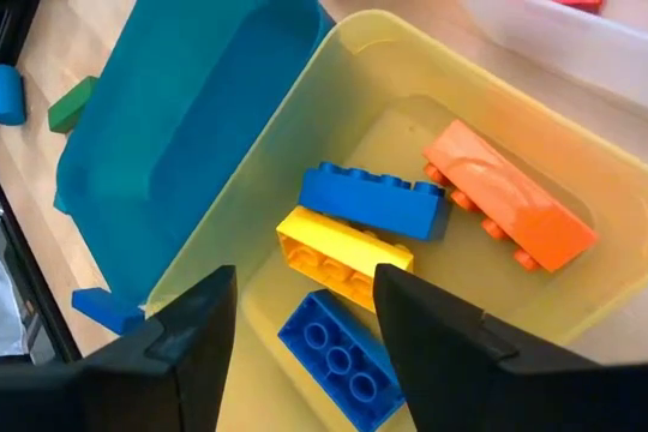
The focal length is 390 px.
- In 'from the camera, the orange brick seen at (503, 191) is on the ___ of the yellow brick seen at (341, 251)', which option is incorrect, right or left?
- left
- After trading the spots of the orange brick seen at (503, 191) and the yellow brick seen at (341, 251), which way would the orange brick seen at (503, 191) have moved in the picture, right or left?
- left
